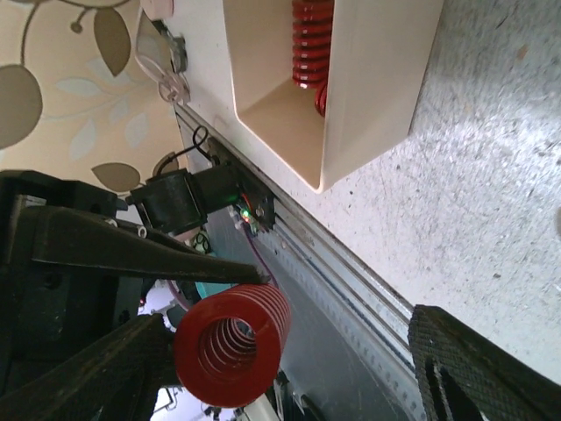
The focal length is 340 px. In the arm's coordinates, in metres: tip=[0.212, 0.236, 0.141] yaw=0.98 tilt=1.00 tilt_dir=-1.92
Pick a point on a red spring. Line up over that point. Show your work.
Red spring: pixel (230, 338)
Spot straight below the gripper: (281, 326)
Gap right in the image ~ -0.015 m
Gap up in the image ~ -0.017 m
Image right, in the arm's axes = (cos(yaw), sin(yaw)) = (cos(0.98), sin(0.98)) = (0.557, 0.830)
Image up, in the arm's axes = (-sin(yaw), cos(yaw)) = (-0.830, 0.557)
Move = gap right * image right + gap up * image up = -0.015 * (0.557, 0.830) + (-0.017) * (-0.830, 0.557) = (0.006, -0.022) m
New position = tip + move = (0.212, 0.236) + (0.006, -0.022) = (0.218, 0.214) m
Length of the move = sqrt(0.006**2 + (-0.022)**2) = 0.023 m
Already lined up (within 0.02 m)? 0.023 >= 0.02, so no
